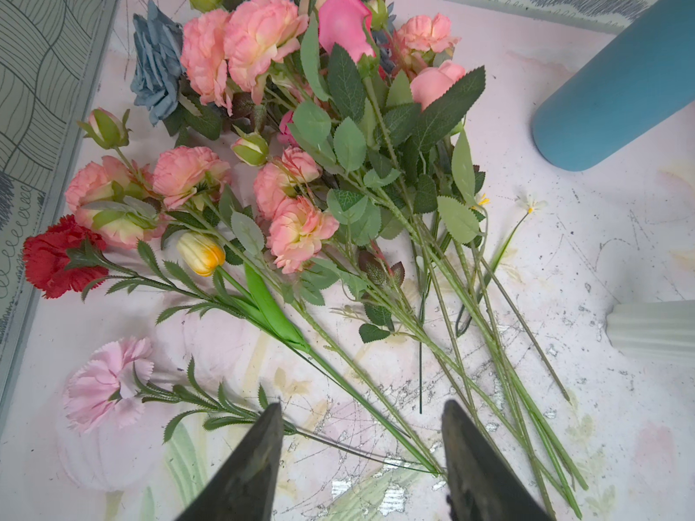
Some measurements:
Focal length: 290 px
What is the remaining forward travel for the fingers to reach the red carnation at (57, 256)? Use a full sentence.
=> The axial distance from the jaws to the red carnation at (57, 256) is 6.1 inches.
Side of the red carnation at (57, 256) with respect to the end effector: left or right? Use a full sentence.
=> To line up with the red carnation at (57, 256), the gripper must shift left.
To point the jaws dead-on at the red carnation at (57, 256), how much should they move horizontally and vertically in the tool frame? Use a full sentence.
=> In the tool frame, pointing the fingers straight at the red carnation at (57, 256) calls for a shift of 10.0 inches to the left and 1.0 inches down.
